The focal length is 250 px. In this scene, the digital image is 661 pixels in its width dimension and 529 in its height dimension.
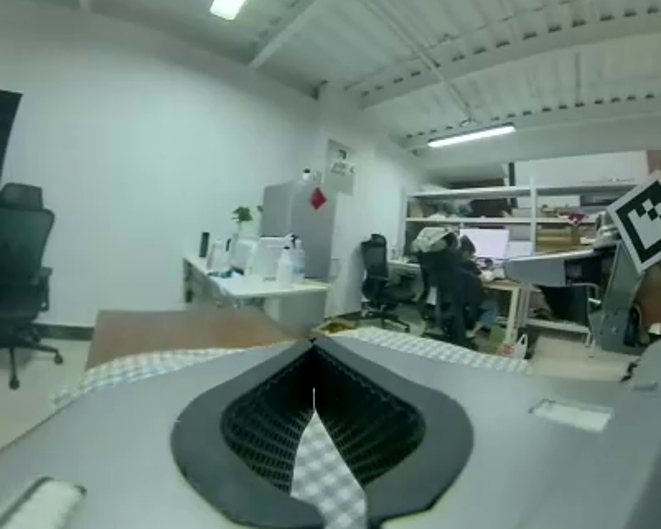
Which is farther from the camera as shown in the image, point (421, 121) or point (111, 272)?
point (421, 121)

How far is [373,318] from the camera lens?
324.6 cm

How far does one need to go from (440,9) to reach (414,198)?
9.351ft

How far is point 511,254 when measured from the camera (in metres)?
2.466

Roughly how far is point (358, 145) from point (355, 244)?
3.995 feet

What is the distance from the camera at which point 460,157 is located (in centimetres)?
361.3

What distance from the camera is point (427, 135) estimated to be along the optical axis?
11.620 ft

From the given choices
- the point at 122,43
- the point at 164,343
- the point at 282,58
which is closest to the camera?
the point at 164,343

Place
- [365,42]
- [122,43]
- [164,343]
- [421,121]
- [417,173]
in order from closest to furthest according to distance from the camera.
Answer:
1. [164,343]
2. [122,43]
3. [365,42]
4. [421,121]
5. [417,173]

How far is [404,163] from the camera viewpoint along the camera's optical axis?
152.37 inches

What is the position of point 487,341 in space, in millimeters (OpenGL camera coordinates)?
(1695, -898, -2561)

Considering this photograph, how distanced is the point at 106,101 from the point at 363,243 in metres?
2.940

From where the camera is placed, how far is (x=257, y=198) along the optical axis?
7.319ft

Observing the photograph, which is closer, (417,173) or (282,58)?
(282,58)

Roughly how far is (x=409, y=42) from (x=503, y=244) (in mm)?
2305

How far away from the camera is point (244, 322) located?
2.828 ft

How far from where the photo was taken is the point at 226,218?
6.761ft

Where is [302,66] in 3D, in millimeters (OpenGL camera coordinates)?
(-261, 2096, -2101)

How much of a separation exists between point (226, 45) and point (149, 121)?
1113 mm

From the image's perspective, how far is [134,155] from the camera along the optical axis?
1423mm

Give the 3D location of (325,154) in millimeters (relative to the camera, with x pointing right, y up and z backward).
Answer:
(-37, 1173, -2474)

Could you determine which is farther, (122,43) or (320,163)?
(320,163)

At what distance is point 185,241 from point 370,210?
7.184 ft
